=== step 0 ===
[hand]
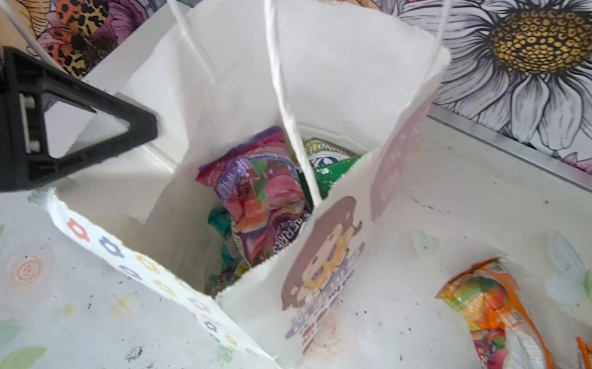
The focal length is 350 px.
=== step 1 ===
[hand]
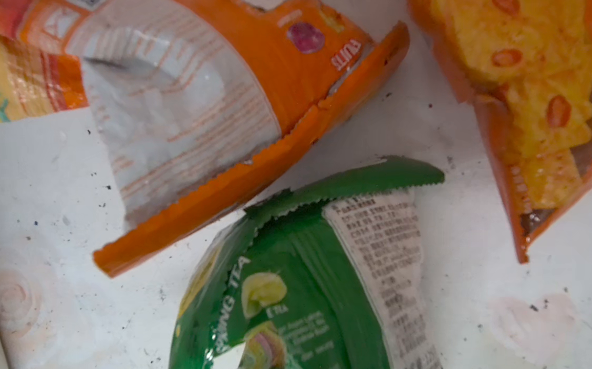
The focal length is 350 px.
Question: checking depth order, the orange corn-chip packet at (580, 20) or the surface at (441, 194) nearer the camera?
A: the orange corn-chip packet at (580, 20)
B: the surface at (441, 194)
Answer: A

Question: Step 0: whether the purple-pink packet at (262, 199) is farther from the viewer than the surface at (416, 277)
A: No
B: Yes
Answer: A

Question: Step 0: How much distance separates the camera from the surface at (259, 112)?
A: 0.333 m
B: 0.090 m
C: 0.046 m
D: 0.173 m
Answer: A

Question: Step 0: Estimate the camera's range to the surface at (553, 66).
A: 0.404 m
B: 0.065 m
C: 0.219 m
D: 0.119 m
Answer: A

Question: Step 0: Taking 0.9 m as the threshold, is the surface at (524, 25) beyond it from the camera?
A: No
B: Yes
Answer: A

